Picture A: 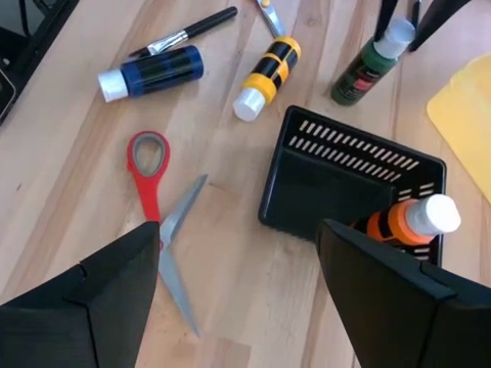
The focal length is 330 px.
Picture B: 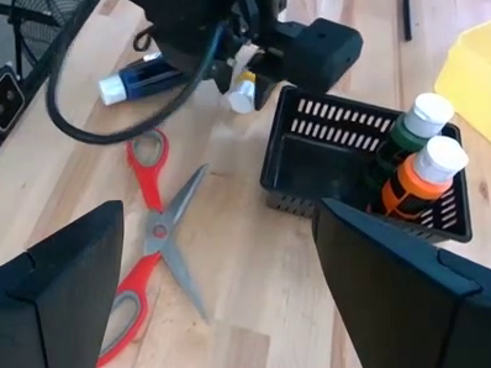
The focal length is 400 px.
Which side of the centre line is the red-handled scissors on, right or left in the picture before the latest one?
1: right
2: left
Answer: 2
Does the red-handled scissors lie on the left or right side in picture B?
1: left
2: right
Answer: 1
